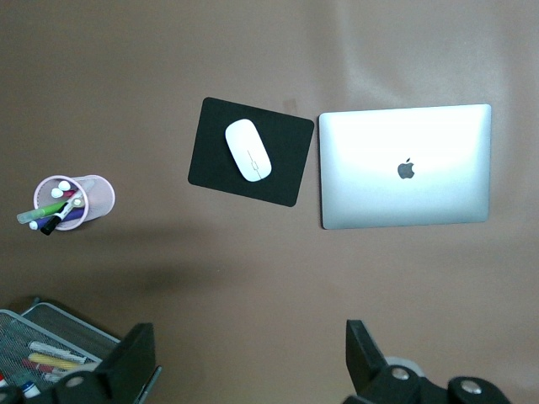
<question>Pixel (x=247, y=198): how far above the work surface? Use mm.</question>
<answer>About 0 mm.</answer>
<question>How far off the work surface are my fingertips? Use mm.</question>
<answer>About 453 mm.</answer>
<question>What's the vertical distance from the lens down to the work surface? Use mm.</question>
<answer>About 607 mm.</answer>
